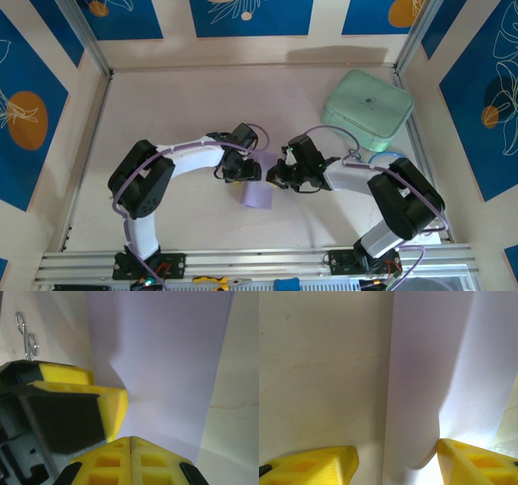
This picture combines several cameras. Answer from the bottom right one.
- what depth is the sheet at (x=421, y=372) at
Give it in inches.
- That's 3.0 in.
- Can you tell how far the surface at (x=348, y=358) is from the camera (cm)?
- Around 6.9 cm.
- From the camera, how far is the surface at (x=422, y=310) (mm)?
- Around 67 mm.
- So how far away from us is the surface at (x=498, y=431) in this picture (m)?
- It's roughly 0.118 m from the lens.
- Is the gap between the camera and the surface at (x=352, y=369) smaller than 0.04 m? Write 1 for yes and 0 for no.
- 0
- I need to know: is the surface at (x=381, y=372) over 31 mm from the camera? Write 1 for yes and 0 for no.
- 1
